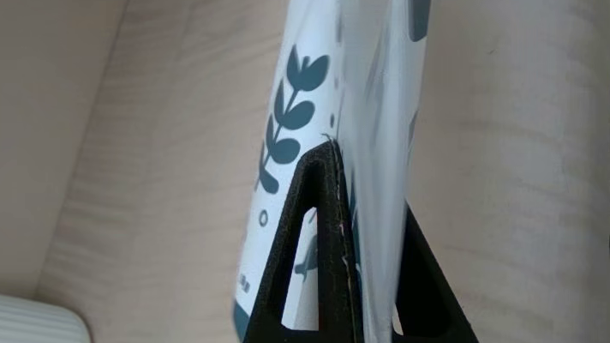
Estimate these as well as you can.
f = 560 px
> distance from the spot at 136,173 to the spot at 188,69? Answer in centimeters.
8 centimeters
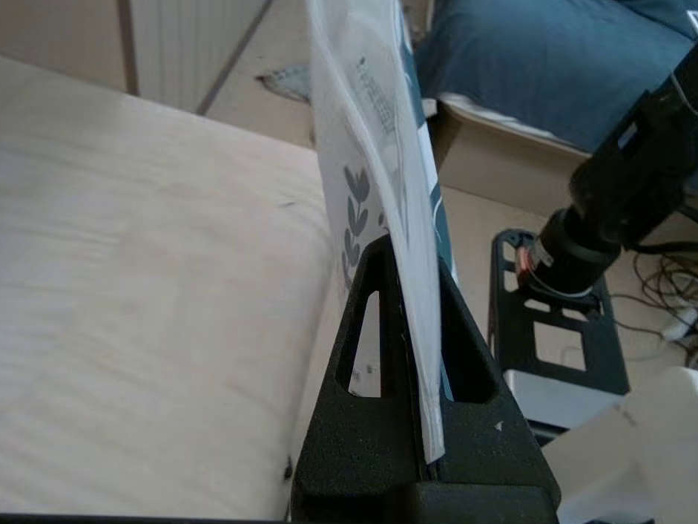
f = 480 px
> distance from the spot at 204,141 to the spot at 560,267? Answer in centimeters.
40 centimeters
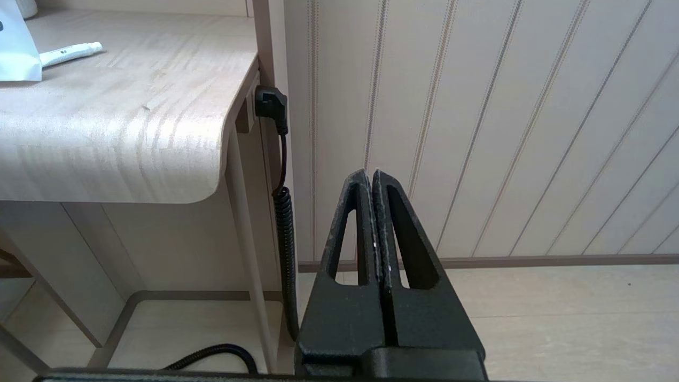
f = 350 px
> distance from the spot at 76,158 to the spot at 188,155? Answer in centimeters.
8 centimeters
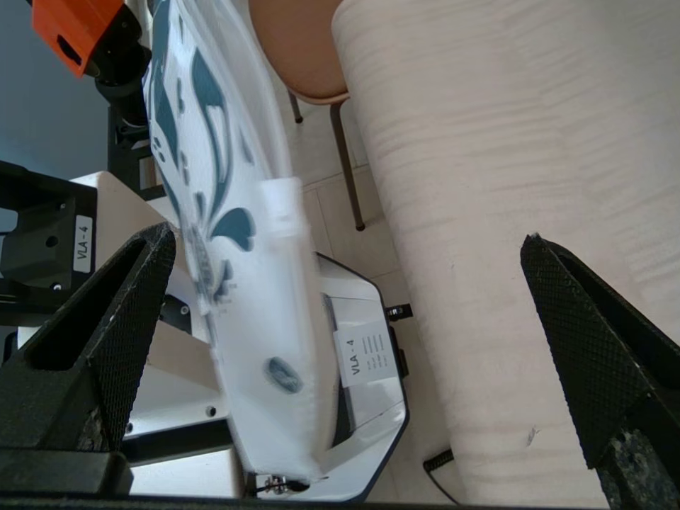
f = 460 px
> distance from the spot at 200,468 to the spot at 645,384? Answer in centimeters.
48 centimeters
